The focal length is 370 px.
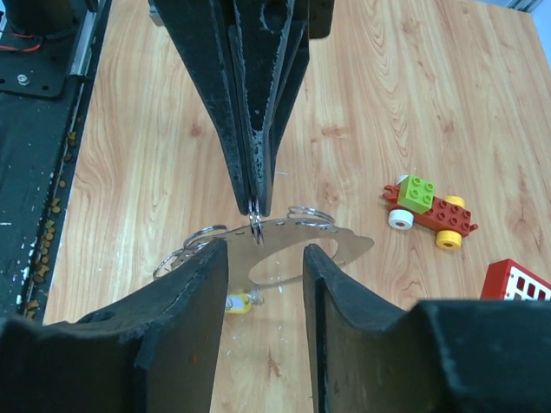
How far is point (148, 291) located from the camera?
94mm

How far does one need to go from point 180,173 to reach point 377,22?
39.6 cm

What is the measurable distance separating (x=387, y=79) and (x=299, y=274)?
0.318 m

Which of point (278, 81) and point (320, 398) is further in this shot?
point (278, 81)

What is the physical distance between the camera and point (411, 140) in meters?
0.496

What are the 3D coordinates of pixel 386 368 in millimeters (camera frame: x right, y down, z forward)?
(14, 20, 47)

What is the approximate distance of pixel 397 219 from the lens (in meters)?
0.417

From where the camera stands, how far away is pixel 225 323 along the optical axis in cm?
35.3

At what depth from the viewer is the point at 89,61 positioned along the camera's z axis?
0.421 m

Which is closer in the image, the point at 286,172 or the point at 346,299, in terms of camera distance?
the point at 346,299

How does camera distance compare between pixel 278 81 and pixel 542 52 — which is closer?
pixel 278 81

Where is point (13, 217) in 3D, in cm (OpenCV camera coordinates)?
(-24.1, 1.0, 34.2)

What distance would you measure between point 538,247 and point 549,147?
18.1 centimetres

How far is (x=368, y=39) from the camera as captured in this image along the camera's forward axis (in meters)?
0.548

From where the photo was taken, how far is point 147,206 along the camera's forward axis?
37.6 centimetres

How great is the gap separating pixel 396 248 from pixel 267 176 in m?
0.325

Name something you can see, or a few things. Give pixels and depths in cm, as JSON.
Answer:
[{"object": "block toy", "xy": [430, 212], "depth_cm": 42.2}]

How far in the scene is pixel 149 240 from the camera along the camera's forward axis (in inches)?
14.36
